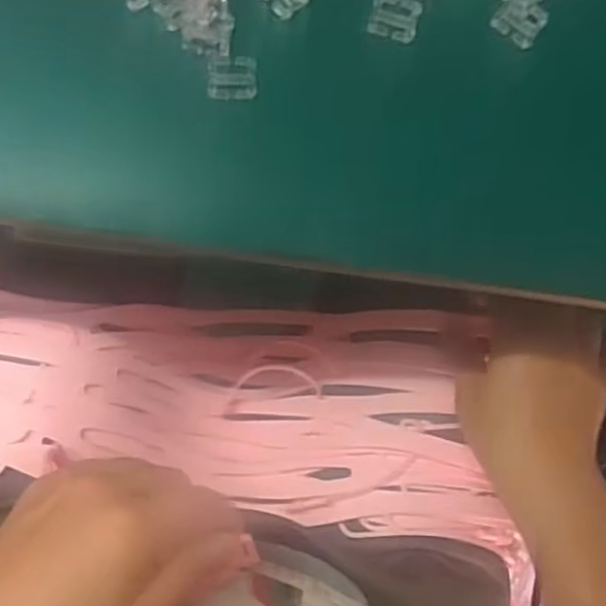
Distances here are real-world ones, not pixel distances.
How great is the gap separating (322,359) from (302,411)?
0.037 metres

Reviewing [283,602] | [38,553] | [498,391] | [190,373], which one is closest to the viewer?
[38,553]

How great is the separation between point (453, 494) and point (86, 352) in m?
0.235

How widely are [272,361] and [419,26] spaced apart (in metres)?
0.224

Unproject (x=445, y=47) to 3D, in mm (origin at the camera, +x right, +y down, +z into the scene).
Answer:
(56, -104, 315)

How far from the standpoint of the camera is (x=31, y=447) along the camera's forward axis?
378 millimetres

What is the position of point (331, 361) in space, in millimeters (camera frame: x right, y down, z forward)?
(17, 40, 464)

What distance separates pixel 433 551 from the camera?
1.363 ft

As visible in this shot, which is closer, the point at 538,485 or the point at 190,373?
the point at 538,485

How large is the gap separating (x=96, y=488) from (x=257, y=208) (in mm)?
141

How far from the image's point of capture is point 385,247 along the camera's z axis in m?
0.332

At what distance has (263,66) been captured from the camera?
0.301 m

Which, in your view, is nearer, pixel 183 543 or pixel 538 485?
pixel 183 543

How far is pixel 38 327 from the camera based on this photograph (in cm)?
40.6

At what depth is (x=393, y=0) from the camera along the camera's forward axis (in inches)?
12.32

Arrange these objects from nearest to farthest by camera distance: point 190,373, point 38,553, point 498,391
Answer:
point 38,553, point 498,391, point 190,373

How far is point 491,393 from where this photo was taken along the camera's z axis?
0.389 meters

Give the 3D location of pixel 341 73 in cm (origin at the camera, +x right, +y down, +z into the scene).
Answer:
(1.4, -9.3, 30.9)

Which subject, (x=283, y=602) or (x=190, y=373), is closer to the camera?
(x=283, y=602)

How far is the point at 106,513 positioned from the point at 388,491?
21.2 cm

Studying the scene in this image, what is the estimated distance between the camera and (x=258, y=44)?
0.300m

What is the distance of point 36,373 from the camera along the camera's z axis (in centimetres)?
39.0

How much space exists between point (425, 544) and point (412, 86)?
0.843 ft
